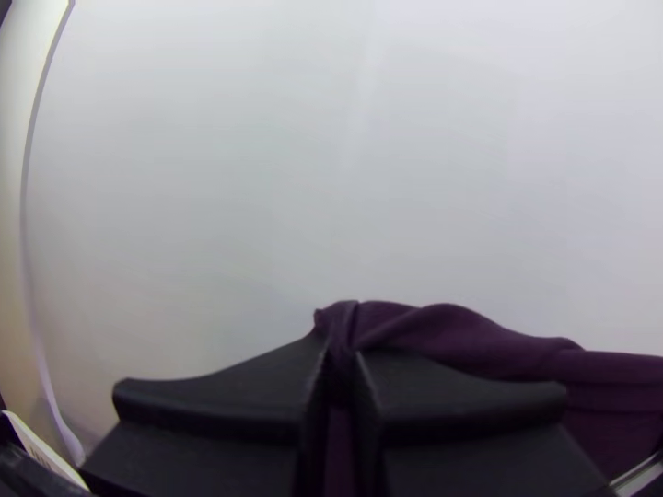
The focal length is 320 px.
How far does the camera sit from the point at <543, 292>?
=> 0.362 m
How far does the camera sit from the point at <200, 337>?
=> 0.434 m
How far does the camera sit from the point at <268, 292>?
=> 0.407 m
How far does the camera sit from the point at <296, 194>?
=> 0.378 m
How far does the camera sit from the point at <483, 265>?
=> 0.367 m
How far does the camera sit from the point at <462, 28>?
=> 0.311 m
